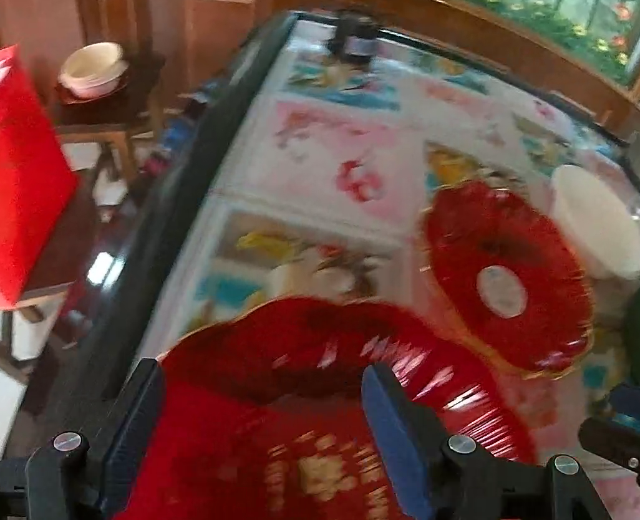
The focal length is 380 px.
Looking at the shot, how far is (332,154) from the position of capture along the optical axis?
1.032 feet

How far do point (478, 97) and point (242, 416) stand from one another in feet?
1.566

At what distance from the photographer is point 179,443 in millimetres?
164

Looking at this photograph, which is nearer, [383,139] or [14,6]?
[383,139]

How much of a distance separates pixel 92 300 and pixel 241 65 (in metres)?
0.302

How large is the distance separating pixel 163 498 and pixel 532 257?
30.5 cm

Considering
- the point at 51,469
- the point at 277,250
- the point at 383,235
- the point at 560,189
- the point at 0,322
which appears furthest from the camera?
the point at 0,322

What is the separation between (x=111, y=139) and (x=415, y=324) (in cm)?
78.8

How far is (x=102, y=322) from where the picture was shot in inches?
7.43

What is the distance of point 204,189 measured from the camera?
0.264 metres

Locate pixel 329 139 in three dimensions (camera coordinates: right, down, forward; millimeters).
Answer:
(10, -104, 325)

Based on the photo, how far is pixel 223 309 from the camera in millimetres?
215

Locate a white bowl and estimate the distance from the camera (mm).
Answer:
(591,217), 335 mm

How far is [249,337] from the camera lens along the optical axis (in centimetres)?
17.2

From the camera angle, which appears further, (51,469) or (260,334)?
(260,334)

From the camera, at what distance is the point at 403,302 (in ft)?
0.796

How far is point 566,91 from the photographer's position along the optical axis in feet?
3.532

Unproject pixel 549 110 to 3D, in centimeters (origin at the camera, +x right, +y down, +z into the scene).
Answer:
(37.5, -23.7, 50.4)
